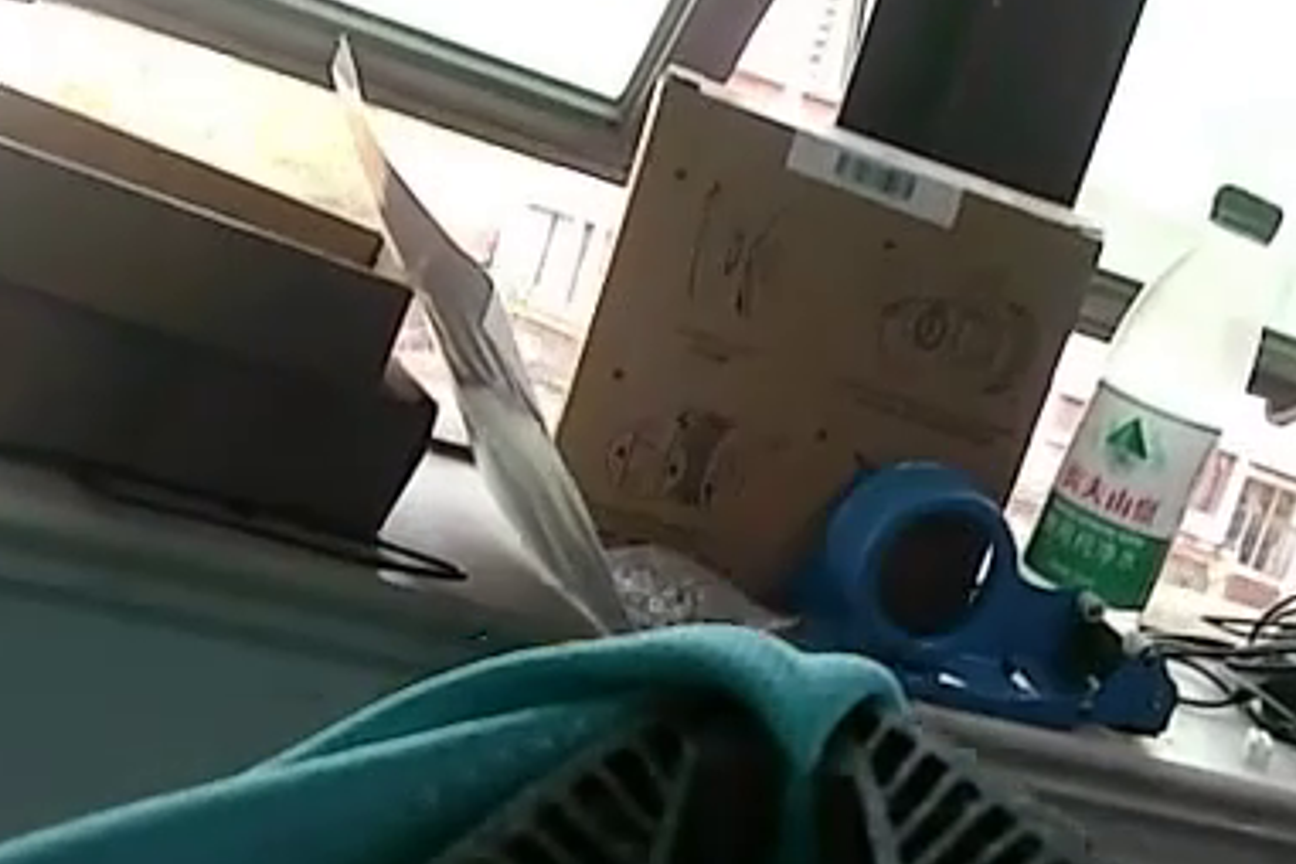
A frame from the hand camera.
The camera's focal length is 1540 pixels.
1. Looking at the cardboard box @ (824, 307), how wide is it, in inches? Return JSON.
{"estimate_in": 8.0}
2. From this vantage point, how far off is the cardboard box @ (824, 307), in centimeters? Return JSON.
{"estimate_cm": 67.9}
